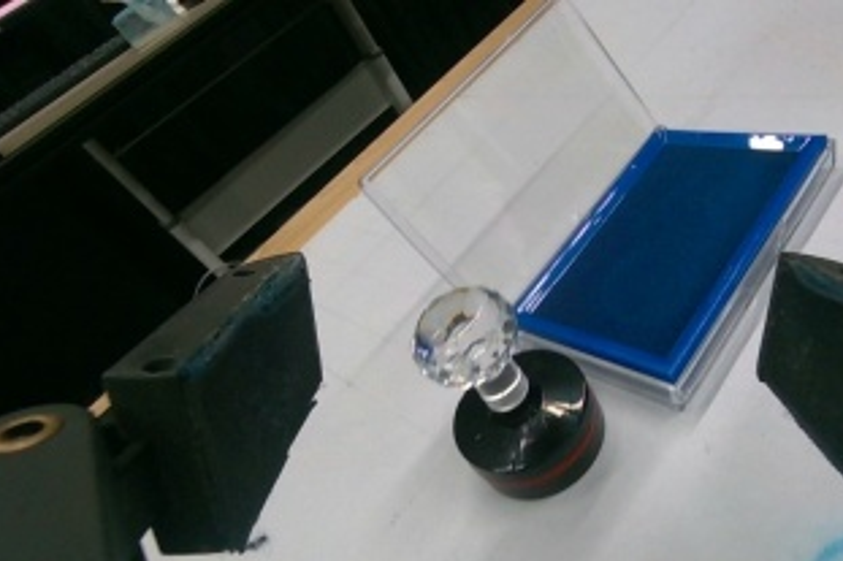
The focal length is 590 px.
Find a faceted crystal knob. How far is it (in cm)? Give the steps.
Pixel: (467, 323)
Opposite edges: (421, 315), (513, 361)
Size in pixels = √((513 − 421)² + (361 − 315)²) = 103 px
Real size ≈ 3.2 cm
Distance = focal length × real size ÷ size in pixels = 590 × 3.2 ÷ 103 = 18.3 cm
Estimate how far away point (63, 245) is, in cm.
137.0
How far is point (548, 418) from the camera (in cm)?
20.2
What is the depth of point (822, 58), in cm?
30.8
